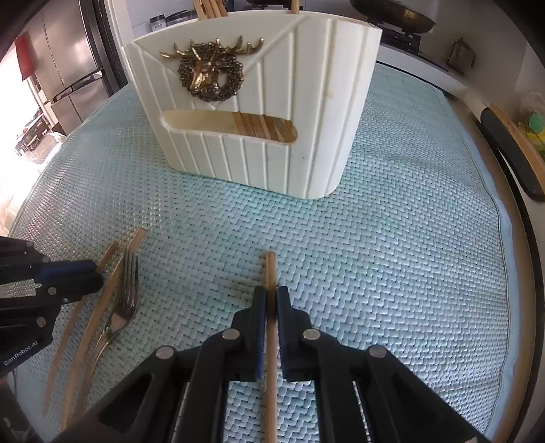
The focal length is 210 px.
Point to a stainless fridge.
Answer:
(61,64)

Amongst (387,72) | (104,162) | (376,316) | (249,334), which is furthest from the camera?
(387,72)

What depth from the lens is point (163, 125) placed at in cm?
14.0

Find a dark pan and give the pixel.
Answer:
[392,12]

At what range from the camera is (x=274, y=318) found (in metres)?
0.113

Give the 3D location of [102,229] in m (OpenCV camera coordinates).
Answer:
(-0.159, 0.005, 0.153)

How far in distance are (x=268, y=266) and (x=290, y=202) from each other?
0.177ft

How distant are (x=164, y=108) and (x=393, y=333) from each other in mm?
220

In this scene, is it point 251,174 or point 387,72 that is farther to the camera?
point 387,72

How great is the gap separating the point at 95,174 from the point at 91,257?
12.2 centimetres

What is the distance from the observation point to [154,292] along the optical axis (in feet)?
0.410

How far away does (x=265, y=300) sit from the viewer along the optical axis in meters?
0.103

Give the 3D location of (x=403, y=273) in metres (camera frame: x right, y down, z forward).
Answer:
(0.094, 0.036, 0.130)

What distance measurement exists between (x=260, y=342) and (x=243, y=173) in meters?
0.120

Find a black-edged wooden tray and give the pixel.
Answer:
(517, 151)

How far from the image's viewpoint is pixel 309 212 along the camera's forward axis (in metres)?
0.156

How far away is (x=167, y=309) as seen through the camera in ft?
0.392

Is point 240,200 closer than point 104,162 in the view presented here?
Yes

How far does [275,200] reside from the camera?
0.530 ft

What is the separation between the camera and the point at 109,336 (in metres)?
0.105
